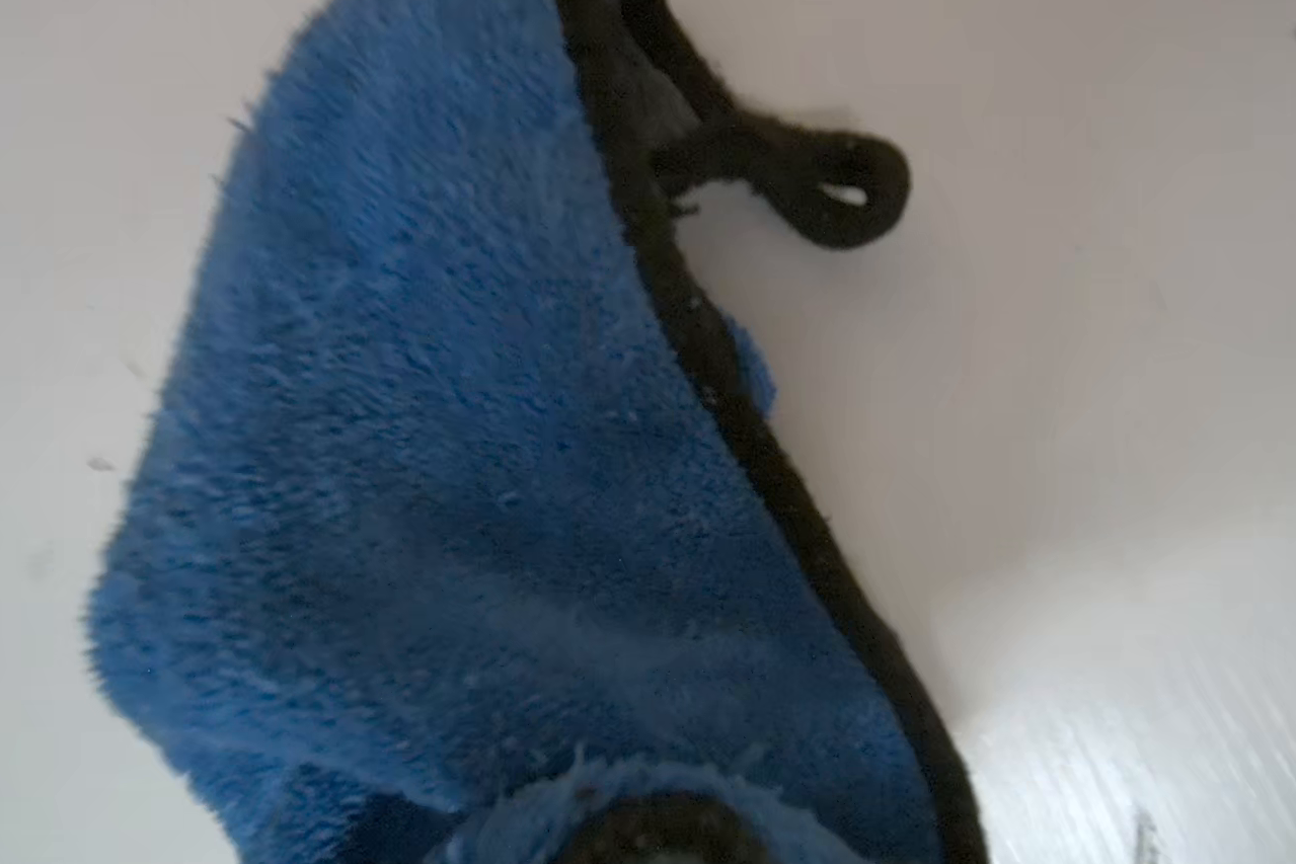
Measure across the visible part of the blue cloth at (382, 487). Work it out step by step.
Actual size ~ 8.7 cm
Edge pixels: (104, 571), (692, 394)
Apparent size = sqrt((692 - 104)**2 + (571 - 394)**2) = 614 px
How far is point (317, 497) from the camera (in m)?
0.103
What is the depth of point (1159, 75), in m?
0.113
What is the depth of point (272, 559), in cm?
9.9
